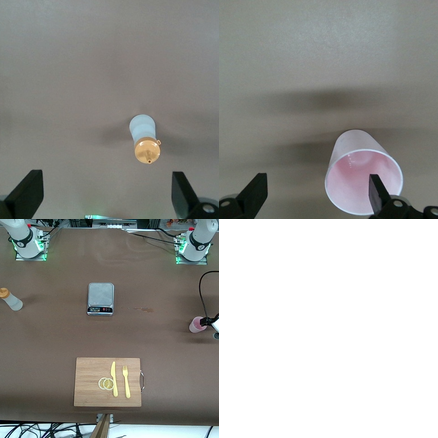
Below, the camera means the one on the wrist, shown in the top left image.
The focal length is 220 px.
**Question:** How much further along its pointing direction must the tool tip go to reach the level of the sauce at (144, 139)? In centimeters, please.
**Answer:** 29.3 cm.

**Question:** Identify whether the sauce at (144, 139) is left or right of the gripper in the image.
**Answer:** right

